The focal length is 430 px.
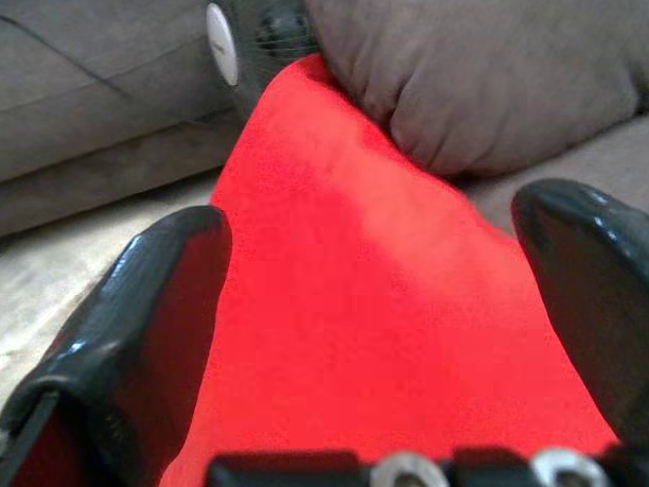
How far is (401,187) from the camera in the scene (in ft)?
0.670

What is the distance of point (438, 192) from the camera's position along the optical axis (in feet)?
0.663

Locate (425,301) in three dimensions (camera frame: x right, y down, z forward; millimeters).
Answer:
(39, 22, 165)

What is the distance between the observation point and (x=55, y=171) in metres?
0.820

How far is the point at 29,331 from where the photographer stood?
783mm

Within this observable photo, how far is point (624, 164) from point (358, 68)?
16.3cm

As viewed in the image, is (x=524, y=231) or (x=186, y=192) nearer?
(x=524, y=231)

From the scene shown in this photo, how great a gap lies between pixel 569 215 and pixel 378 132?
7.75 inches

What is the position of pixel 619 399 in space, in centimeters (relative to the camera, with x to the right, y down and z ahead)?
(4.8, 2.5, 7.0)

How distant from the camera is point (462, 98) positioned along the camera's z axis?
238mm

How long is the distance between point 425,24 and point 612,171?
132 mm

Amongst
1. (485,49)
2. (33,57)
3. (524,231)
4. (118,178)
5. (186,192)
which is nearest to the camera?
(524,231)

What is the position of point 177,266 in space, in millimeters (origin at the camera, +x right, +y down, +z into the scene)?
(-24, 4, 68)

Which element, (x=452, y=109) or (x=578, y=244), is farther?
(x=452, y=109)

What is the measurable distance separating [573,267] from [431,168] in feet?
0.645

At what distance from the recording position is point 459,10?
231 millimetres

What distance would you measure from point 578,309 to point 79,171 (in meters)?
0.934

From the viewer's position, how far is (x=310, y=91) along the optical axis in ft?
0.963

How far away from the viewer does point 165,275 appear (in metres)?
0.066

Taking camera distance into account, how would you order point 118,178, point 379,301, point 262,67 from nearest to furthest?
point 379,301 → point 262,67 → point 118,178

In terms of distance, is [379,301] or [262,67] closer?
[379,301]

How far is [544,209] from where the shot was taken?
8.7 centimetres
